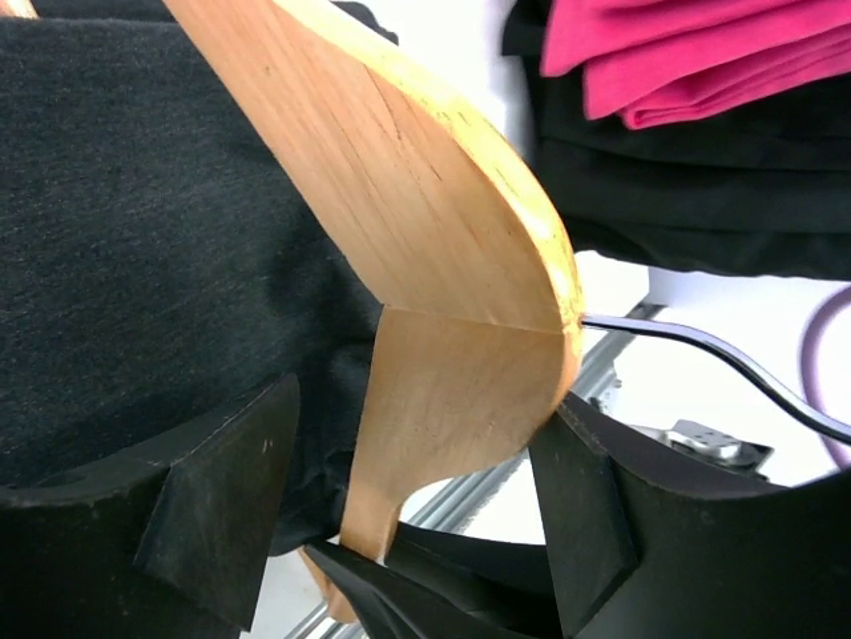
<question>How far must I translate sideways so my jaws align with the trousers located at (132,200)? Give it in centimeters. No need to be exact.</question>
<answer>9 to the left</answer>
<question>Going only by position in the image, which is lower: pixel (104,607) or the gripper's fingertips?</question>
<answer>pixel (104,607)</answer>
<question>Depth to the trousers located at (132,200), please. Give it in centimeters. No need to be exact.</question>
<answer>16</answer>
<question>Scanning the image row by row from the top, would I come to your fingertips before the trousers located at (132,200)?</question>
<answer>no</answer>
